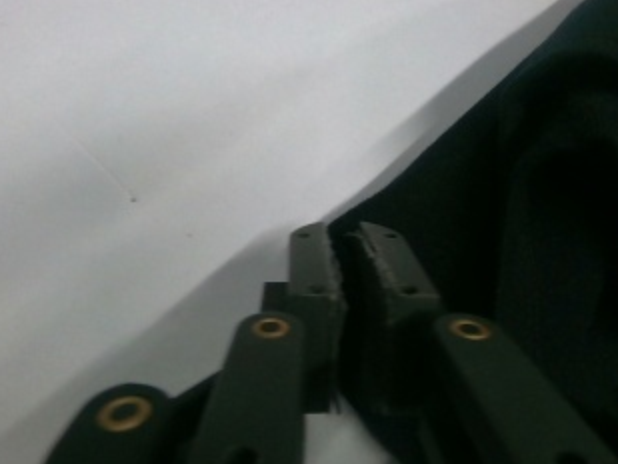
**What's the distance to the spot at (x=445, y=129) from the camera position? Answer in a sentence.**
Measured from the camera, the spot at (x=445, y=129) is 0.148 m away.

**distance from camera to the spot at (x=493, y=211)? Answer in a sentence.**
The photo places the spot at (x=493, y=211) at a depth of 0.126 m.

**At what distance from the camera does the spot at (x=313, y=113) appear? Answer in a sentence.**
The range from the camera to the spot at (x=313, y=113) is 0.137 m.

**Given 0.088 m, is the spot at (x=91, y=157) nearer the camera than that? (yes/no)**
No

